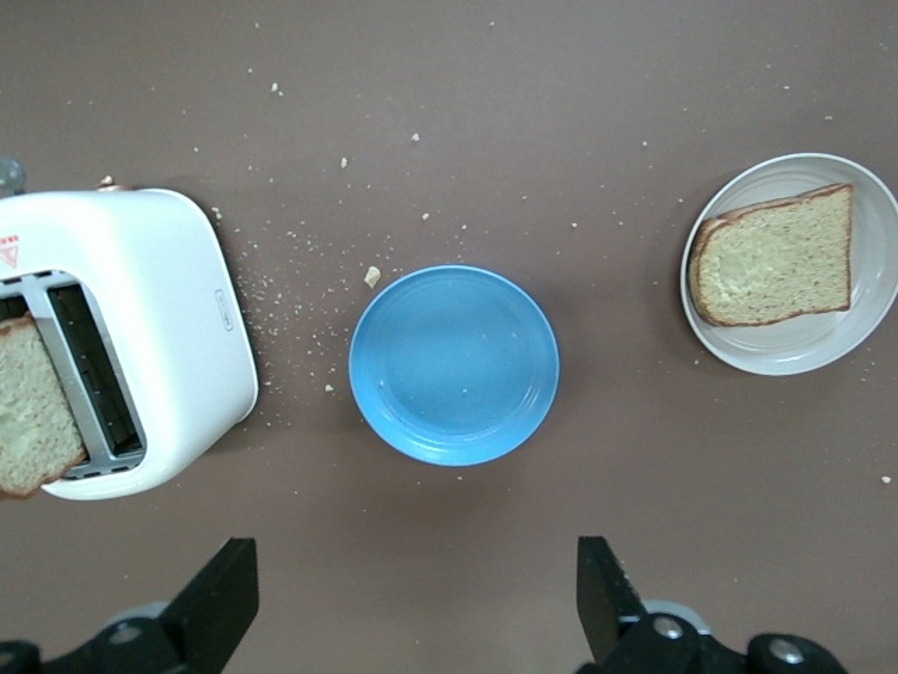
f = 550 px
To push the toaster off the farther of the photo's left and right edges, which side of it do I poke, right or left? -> Left.
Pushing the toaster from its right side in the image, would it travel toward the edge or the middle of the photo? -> The edge.
